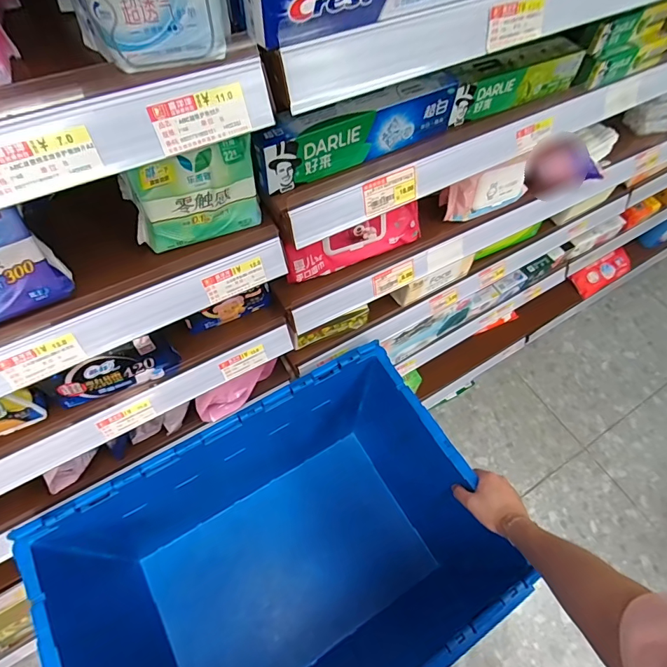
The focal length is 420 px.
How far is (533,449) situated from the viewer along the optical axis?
147.8 centimetres

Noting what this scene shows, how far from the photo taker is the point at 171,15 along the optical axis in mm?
251

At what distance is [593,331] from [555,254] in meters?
0.750

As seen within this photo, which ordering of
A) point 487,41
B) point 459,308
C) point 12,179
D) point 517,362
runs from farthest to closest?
point 517,362 > point 459,308 > point 487,41 > point 12,179

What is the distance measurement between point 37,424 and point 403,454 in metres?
0.708

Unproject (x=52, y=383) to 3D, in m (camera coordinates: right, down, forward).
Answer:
(-0.308, 0.055, 0.464)

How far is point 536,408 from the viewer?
1.556 m

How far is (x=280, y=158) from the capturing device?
0.402m

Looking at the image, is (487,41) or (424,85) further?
(424,85)

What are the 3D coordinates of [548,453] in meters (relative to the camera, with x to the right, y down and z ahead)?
(0.747, 0.417, 1.465)

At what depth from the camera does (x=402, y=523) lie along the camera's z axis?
0.908 metres

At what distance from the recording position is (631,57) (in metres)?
0.566

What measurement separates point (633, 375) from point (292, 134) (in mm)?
1742

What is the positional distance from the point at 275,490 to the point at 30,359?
25.63 inches

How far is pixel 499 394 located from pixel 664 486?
585 mm

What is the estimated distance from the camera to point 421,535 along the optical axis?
89.5 cm

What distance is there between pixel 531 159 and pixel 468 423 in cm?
101.8

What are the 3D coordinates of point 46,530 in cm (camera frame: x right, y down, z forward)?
(-38.5, 26.4, 56.7)

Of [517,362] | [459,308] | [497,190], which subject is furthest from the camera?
[517,362]

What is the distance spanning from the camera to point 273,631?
0.805m

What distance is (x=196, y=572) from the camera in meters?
0.839

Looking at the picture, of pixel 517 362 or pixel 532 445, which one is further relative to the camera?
pixel 517 362
